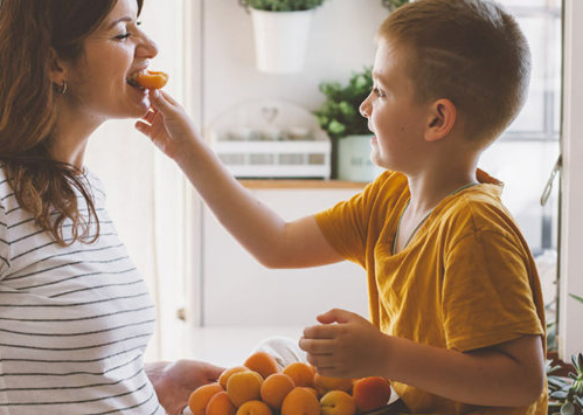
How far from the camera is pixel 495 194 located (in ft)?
3.60

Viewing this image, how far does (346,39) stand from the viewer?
254 cm

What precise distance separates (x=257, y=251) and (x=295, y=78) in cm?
122

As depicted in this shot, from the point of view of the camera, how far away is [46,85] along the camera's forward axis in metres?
1.14

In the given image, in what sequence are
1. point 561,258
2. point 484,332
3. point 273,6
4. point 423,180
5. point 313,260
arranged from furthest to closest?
point 273,6 > point 561,258 > point 313,260 > point 423,180 > point 484,332

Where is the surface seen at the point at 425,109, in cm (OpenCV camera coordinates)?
(17, -12, 108)

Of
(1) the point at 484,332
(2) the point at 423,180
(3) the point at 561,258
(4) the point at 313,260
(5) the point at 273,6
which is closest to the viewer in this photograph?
(1) the point at 484,332

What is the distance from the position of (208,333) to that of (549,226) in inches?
40.8

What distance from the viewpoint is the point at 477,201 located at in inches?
40.5

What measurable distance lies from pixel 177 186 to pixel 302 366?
4.77 ft

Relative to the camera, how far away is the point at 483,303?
966mm

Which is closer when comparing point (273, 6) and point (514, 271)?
point (514, 271)

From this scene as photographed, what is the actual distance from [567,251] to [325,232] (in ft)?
1.75

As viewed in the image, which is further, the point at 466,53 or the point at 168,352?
the point at 168,352

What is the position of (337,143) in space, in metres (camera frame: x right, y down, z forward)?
(0.13, -0.19, 2.51)

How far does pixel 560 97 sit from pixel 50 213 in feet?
3.28

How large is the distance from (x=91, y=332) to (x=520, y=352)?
513mm

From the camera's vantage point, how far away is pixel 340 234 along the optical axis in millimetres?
1309

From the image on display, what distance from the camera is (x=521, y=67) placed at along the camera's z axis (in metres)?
1.09

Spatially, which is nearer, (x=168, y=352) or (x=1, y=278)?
(x=1, y=278)

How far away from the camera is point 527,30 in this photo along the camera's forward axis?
7.71 ft

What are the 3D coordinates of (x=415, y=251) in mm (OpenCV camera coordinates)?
(155, 56, 1082)

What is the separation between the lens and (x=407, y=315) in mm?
1072
